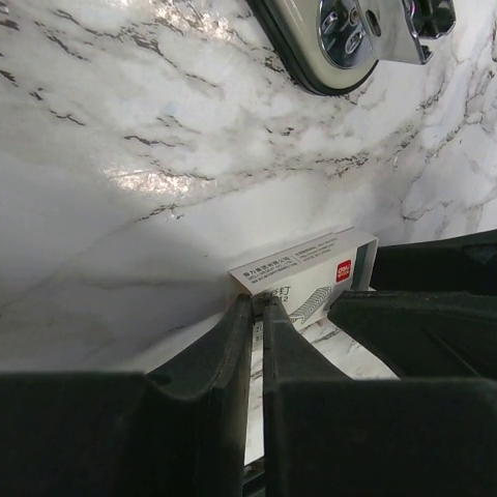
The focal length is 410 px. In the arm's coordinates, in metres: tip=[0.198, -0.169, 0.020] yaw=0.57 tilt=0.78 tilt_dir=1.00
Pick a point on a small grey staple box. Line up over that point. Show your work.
Small grey staple box: pixel (299, 271)
Going straight down, the gripper lands at: (243, 292)
Offset right in the image ~ 0.013 m
Offset up in the image ~ 0.012 m
Image right, in the arm's axes = (cos(yaw), sin(yaw)) = (cos(0.57), sin(0.57)) = (0.842, 0.540)
Image up, in the arm's axes = (-sin(yaw), cos(yaw)) = (-0.540, 0.842)
Move = offset right * image right + offset up * image up = 0.013 * (0.842, 0.540) + 0.012 * (-0.540, 0.842) = (0.004, 0.017) m
Target = tip + move = (0.198, -0.169) + (0.004, 0.017) = (0.202, -0.152) m
Length of the move = sqrt(0.004**2 + 0.017**2) = 0.017 m
Lined up already (within 0.02 m)? 0.017 < 0.02, so yes
